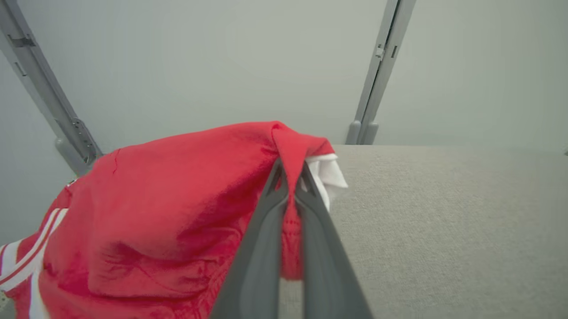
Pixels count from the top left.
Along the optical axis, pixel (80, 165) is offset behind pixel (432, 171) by 28 centimetres.
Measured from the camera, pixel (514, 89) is 70 centimetres away.
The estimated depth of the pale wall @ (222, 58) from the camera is 61 centimetres.
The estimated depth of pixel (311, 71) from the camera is 65 centimetres.
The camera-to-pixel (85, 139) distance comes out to 75 centimetres.
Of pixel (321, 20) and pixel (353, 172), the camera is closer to pixel (353, 172).
